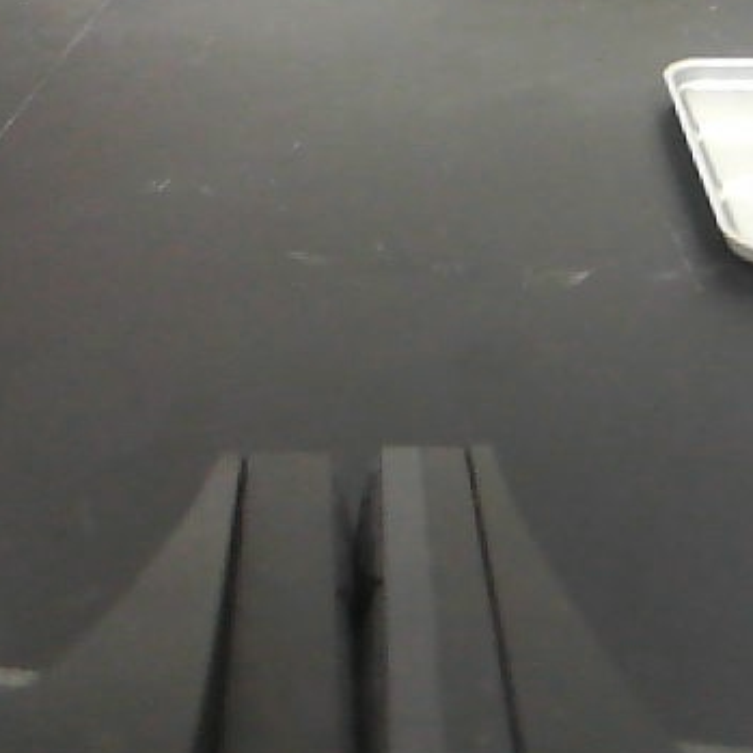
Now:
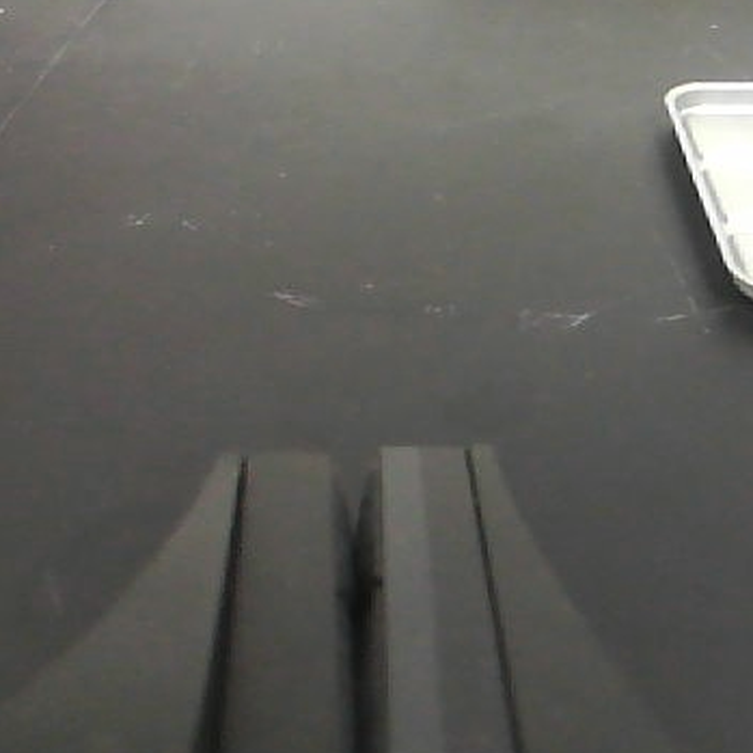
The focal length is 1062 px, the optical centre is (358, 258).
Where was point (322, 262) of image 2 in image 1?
[335, 224]
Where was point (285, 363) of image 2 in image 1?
[301, 316]
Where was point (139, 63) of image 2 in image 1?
[158, 42]
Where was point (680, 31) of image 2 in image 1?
[681, 12]
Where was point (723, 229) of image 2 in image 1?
[718, 195]
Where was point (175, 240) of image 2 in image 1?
[195, 204]
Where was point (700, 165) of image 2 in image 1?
[696, 136]
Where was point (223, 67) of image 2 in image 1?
[239, 46]
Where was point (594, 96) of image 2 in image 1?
[597, 72]
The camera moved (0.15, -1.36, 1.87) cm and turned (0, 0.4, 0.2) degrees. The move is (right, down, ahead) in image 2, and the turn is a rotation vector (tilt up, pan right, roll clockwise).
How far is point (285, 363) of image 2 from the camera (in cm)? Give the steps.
In image 1: (301, 316)
Lens distortion: small
With the camera's turn undone = (301, 316) rotated by (0, -0.4, -0.2) degrees = (294, 316)
Parallax in y = 316 - 363 = -47 px
Pixels from centre = 316 - 258 = 58 px
Depth = (focal length * move down - pixels from centre * move ahead) / parallax = (1062 * (-1.36) - 58 * 1.87) / (-47) = (-1444.32 - 108.46) / (-47) = -1552.78 / (-47) = 33.0 cm
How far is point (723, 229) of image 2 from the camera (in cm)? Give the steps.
In image 1: (718, 195)
Lens distortion: small
With the camera's turn undone = (718, 195) rotated by (0, -0.4, -0.2) degrees = (710, 194)
Parallax in y = 194 - 229 = -35 px
Pixels from centre = 194 - 258 = -64 px
Depth = (focal length * move down - pixels from centre * move ahead) / parallax = (1062 * (-1.36) - (-64) * 1.87) / (-35) = (-1444.32 - (-119.68)) / (-35) = -1324.64 / (-35) = 37.8 cm
